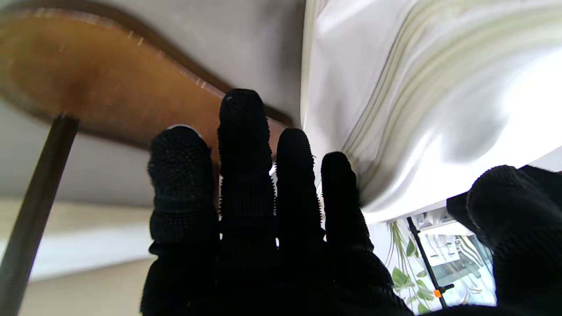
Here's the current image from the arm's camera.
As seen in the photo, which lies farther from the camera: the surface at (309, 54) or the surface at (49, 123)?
the surface at (49, 123)

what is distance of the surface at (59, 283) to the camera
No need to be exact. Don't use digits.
twenty-nine centimetres

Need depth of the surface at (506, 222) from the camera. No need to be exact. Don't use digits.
eight centimetres

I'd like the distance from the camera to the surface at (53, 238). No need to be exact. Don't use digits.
thirty centimetres

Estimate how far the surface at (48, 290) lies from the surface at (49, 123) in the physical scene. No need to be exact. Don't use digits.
twenty-four centimetres

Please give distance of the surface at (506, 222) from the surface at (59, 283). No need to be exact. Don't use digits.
forty-four centimetres

